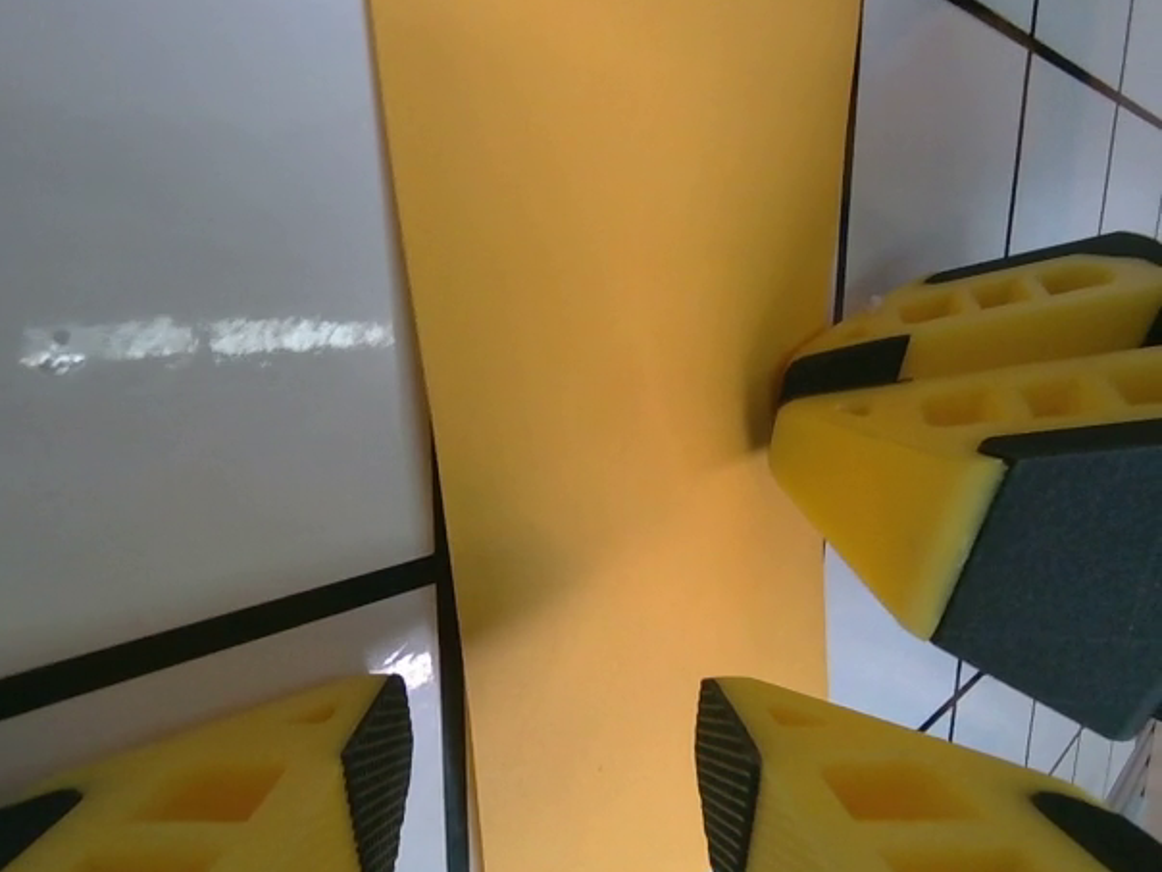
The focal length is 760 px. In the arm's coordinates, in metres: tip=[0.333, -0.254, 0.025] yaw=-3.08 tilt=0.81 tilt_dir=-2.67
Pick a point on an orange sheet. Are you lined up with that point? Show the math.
Orange sheet: pixel (616, 135)
Going straight down, the gripper lands at: (475, 668)
Gap right in the image ≈ 0.026 m
Gap up in the image ≈ 0.073 m
Image right, in the arm's axes = (cos(yaw), sin(yaw)) = (cos(-3.08), sin(-3.08)) = (-0.998, -0.062)
Image up, in the arm's axes = (-sin(yaw), cos(yaw)) = (0.062, -0.998)
Move = gap right * image right + gap up * image up = 0.026 * (-0.998, -0.062) + 0.073 * (0.062, -0.998) = (-0.021, -0.074) m
Target = tip + move = (0.333, -0.254) + (-0.021, -0.074) = (0.312, -0.328) m
Distance to move = sqrt((-0.021)^2 + (-0.074)^2) = 0.077 m
Lined up (within 0.02 m)? 0.077 >= 0.02, so no
